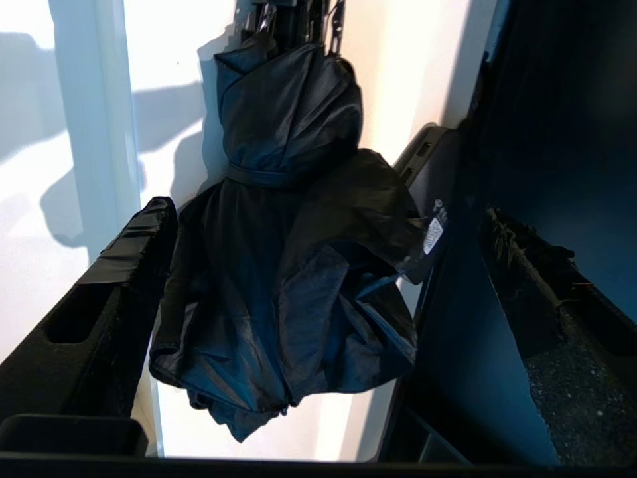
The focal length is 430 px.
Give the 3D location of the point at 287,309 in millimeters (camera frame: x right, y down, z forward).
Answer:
(-15, 34, 206)

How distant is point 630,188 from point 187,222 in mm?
382

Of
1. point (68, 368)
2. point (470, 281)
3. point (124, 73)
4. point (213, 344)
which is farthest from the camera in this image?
point (470, 281)

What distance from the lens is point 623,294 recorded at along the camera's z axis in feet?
1.34

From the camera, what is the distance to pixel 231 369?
223 millimetres

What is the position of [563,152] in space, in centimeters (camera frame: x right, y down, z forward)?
(23.5, -8.3, 42.5)

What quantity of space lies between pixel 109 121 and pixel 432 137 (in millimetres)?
245

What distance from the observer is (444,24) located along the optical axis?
1.008 ft

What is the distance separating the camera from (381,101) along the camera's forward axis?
30.0cm

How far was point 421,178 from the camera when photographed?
33.2 centimetres

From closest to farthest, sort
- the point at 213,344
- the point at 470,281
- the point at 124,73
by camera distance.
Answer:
the point at 124,73 → the point at 213,344 → the point at 470,281

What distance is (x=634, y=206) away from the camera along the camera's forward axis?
1.282 feet

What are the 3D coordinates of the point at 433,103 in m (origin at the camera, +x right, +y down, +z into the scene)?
(0.089, -0.105, 0.338)

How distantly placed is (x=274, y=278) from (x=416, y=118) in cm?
19.4

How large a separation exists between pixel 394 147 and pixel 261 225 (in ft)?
0.53

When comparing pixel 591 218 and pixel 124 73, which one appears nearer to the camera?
pixel 124 73

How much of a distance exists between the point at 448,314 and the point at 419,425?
22.0cm

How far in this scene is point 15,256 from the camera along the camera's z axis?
1.016 feet

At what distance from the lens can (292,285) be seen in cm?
20.3

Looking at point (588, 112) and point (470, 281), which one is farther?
point (470, 281)

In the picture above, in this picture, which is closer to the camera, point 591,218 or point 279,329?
point 279,329

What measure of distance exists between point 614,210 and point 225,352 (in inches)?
14.76

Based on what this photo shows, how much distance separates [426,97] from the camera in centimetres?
33.0
